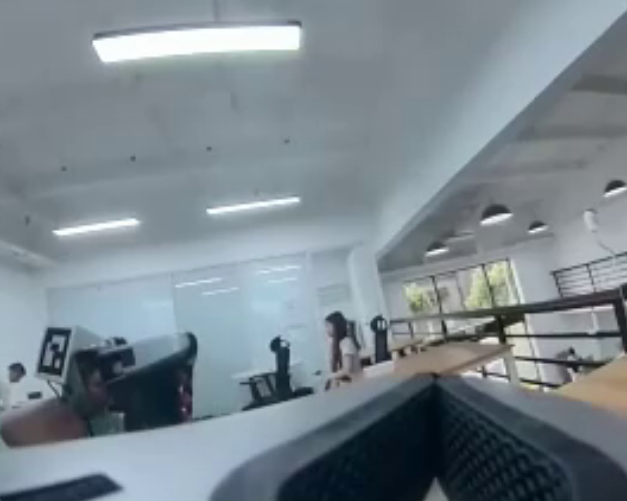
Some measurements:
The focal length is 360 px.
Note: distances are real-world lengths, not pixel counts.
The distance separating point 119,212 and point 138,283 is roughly 116 cm.
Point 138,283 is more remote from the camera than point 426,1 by 320 cm.
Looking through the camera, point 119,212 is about 588 cm away.
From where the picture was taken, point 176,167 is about 540 cm away.
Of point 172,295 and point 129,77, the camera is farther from point 172,295.
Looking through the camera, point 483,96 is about 216 cm away.
